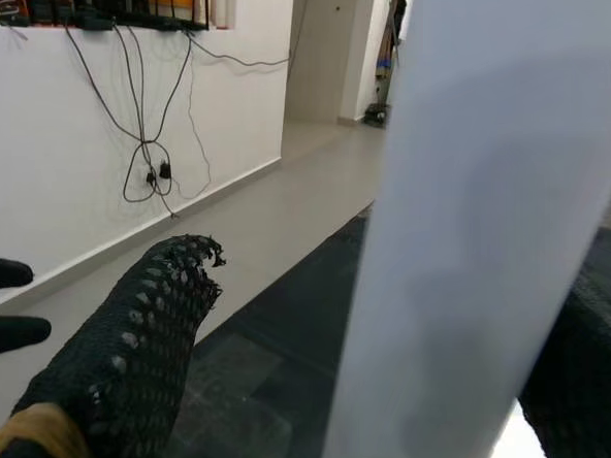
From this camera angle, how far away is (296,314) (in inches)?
18.26

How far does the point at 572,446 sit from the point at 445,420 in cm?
1.9

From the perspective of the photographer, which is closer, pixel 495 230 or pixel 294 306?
pixel 495 230

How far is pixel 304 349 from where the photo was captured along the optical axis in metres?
0.420

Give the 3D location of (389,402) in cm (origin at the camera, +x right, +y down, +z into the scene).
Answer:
(1.4, 2.9, 7.0)

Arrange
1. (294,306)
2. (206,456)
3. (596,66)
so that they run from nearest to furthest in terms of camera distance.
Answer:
(596,66) < (206,456) < (294,306)

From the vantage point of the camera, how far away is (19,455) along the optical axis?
55mm

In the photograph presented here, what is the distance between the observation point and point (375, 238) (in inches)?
2.42

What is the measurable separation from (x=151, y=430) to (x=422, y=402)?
0.142ft

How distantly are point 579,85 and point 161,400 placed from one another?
71 mm

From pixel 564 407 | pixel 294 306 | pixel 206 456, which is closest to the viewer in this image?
pixel 564 407

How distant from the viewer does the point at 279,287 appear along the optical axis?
0.504m

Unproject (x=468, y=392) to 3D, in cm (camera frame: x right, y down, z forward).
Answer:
(2.6, 2.6, 6.5)

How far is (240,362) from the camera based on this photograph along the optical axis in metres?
0.397

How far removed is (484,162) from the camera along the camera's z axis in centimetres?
5.1

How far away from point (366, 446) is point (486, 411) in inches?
0.91

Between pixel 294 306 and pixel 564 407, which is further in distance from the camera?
pixel 294 306

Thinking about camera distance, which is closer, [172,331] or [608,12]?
[608,12]

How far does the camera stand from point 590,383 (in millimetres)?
63

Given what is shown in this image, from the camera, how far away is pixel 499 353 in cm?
6.2

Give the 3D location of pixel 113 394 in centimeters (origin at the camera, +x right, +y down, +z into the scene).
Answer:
(-2.8, 2.4, 6.0)

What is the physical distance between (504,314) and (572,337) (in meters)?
0.017

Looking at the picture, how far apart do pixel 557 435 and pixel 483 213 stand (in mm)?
44
